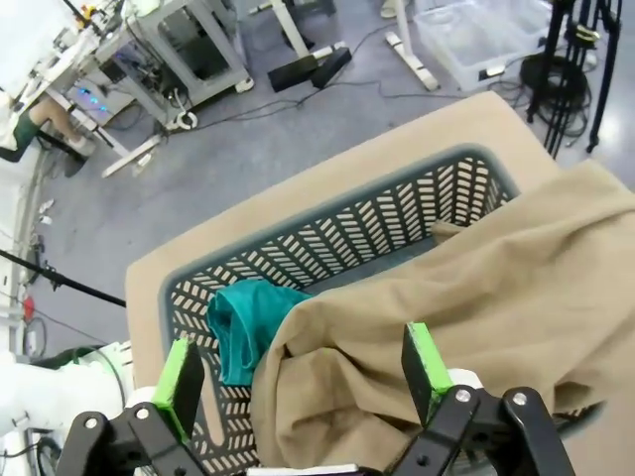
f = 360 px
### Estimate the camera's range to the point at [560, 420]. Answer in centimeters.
17.5 cm

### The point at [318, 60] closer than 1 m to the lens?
no

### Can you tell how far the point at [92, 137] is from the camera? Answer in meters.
2.246 m

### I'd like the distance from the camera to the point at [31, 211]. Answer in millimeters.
2258 mm

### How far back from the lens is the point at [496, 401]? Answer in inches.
3.6 in

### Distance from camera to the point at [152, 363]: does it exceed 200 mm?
yes

